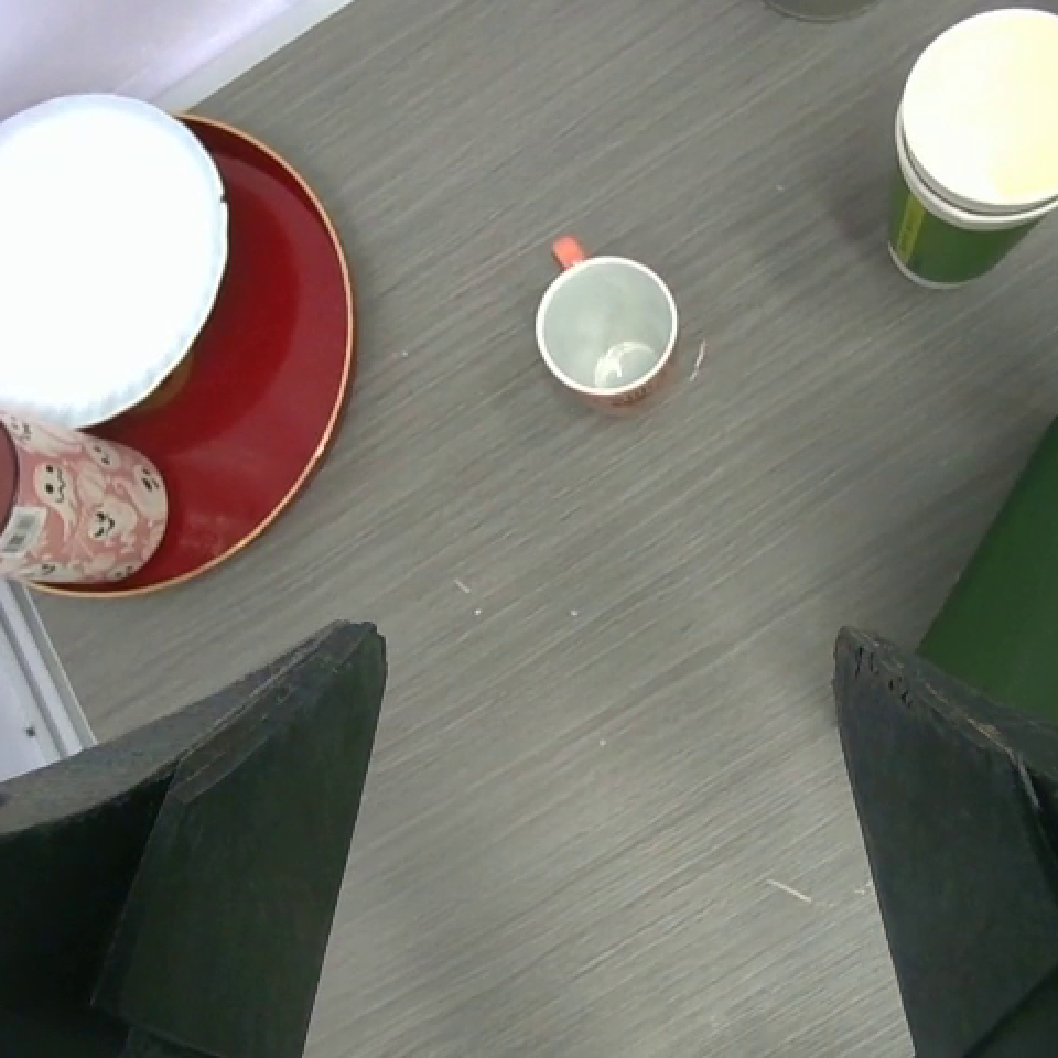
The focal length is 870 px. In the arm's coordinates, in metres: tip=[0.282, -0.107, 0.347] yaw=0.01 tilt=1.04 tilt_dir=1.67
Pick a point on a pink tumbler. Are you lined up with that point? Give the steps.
Pink tumbler: at (29, 490)
Spot straight below the gripper: (703, 659)
Offset right in the picture ≈ -0.316 m
Offset up in the picture ≈ 0.078 m
Picture right, in the arm's axes = (cos(yaw), sin(yaw)) = (cos(0.01), sin(0.01)) = (1.000, 0.010)
Picture up, in the arm's axes = (-sin(yaw), cos(yaw)) = (-0.010, 1.000)
Move = offset right × picture right + offset up × picture up = -0.316 × (1.000, 0.010) + 0.078 × (-0.010, 1.000) = (-0.317, 0.075) m
Goal = tip + move = (0.282, -0.107) + (-0.317, 0.075) = (-0.035, -0.032) m
Length of the move = √((-0.317)² + 0.075²) = 0.326 m
Lined up (within 0.02 m)? 0.326 ≥ 0.02, so no
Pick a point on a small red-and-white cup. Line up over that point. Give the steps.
Small red-and-white cup: at (609, 331)
Spot straight below the gripper: (703, 659)
Offset right in the picture ≈ -0.047 m
Offset up in the picture ≈ 0.177 m
Picture right, in the arm's axes = (cos(yaw), sin(yaw)) = (cos(0.01), sin(0.01)) = (1.000, 0.010)
Picture up, in the arm's axes = (-sin(yaw), cos(yaw)) = (-0.010, 1.000)
Move = offset right × picture right + offset up × picture up = -0.047 × (1.000, 0.010) + 0.177 × (-0.010, 1.000) = (-0.049, 0.177) m
Goal = tip + move = (0.282, -0.107) + (-0.049, 0.177) = (0.233, 0.070) m
Length of the move = √((-0.049)² + 0.177²) = 0.184 m
Lined up already (within 0.02 m)? 0.184 ≥ 0.02, so no
